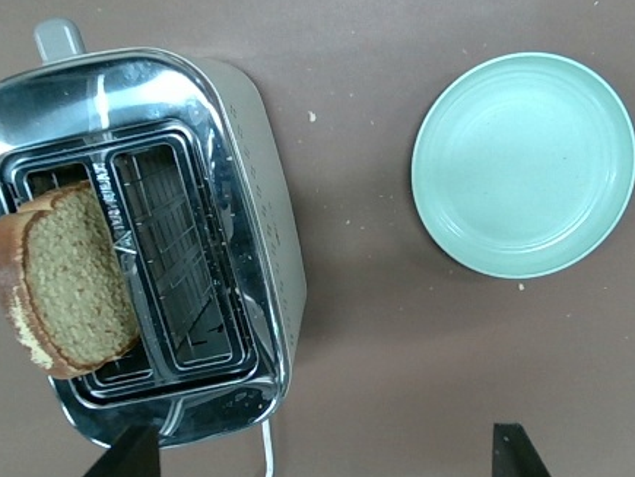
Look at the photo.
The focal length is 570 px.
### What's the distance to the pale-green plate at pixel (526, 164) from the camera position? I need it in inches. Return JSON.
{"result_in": 19.5}

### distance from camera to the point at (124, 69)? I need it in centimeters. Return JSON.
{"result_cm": 31.7}

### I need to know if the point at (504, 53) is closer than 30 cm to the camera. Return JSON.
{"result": false}

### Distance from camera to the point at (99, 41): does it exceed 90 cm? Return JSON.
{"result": false}

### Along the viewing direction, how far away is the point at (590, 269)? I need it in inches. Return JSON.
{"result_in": 20.7}

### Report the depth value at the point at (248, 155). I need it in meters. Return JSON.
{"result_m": 0.365}

